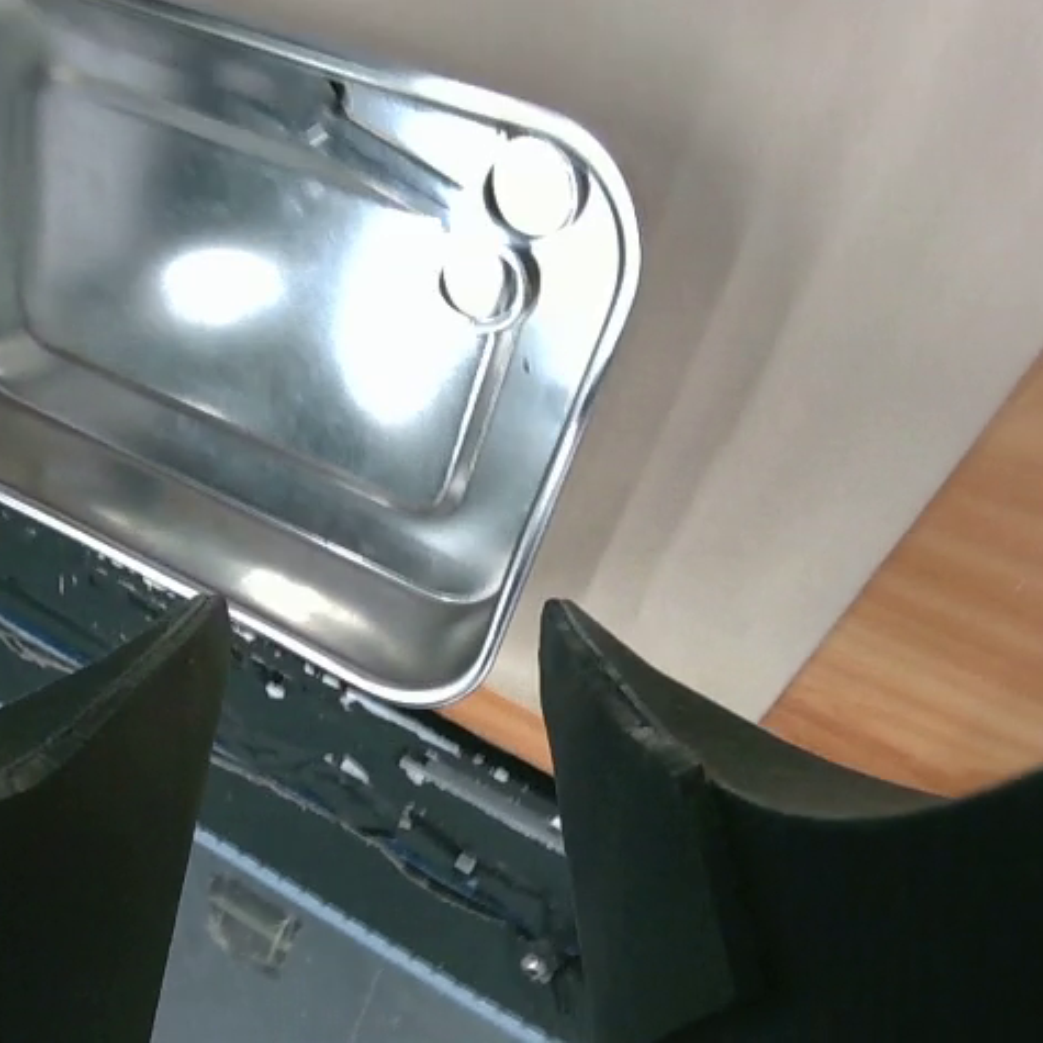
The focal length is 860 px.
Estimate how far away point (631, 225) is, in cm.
20.1
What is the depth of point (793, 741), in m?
0.253
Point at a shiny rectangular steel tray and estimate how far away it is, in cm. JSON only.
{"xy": [255, 308], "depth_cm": 26.2}
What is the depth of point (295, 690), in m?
0.329
